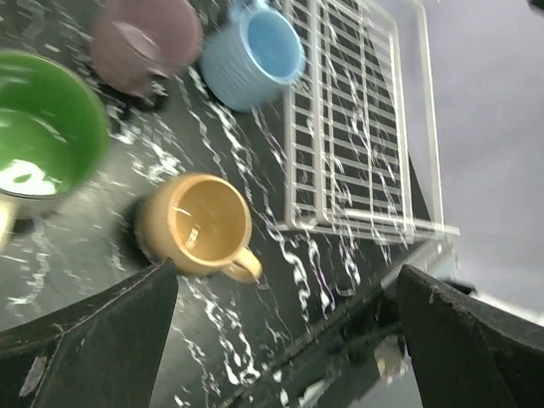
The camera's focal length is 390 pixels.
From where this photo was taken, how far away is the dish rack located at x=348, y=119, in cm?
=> approx. 66.2 cm
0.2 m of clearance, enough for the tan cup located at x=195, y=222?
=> yep
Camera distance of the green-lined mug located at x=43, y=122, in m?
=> approx. 0.346 m
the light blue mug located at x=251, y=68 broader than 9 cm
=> yep
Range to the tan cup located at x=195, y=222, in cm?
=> approx. 42.0 cm
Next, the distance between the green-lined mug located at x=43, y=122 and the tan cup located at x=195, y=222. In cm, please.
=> approx. 16.7 cm
